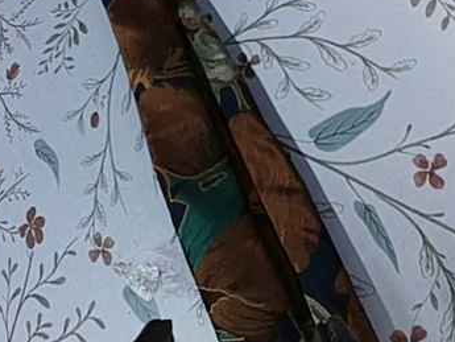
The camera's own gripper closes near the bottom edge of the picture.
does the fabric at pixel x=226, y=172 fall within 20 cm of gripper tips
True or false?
True.
